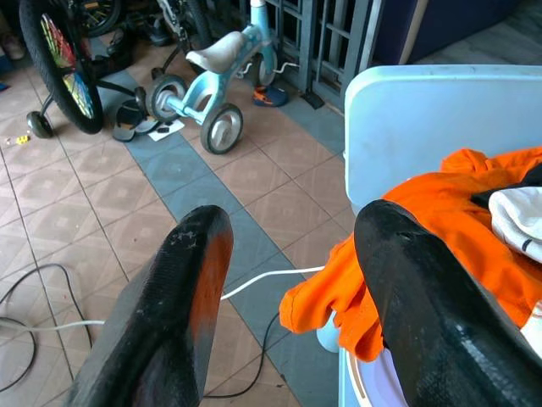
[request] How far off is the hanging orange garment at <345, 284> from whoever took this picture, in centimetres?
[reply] 29
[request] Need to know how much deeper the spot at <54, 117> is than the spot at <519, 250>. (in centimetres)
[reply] 112
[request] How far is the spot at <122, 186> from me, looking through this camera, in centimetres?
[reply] 110
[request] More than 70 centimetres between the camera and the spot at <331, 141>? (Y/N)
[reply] Y
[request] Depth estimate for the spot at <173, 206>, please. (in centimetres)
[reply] 106
